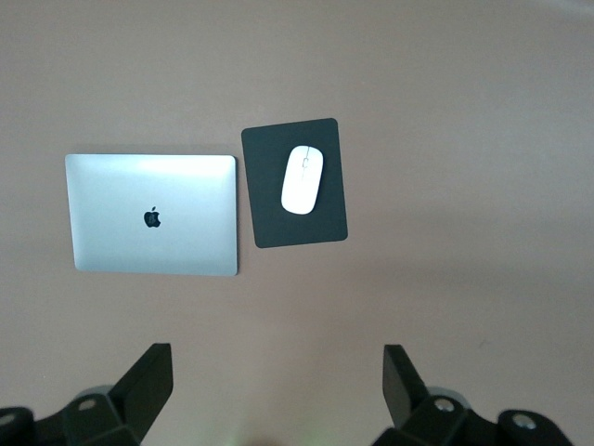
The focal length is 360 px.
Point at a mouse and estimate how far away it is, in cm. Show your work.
Location: (306, 160)
Opposite edges: (295, 212), (308, 146)
Size in the image = √((308 − 295)² + (212 − 146)²) = 67 px
Real size ≈ 11.2 cm
Depth = focal length × real size / size in the image = 360 × 11.2 / 67 = 60.2 cm
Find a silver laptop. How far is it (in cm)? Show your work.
Location: (149, 213)
Opposite edges: (71, 214), (236, 215)
Size in the image = √((236 − 71)² + (215 − 214)²) = 165 px
Real size ≈ 30.3 cm
Depth = focal length × real size / size in the image = 360 × 30.3 / 165 = 66.1 cm
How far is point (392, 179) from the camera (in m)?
0.612
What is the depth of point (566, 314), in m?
0.632
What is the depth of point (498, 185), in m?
0.604
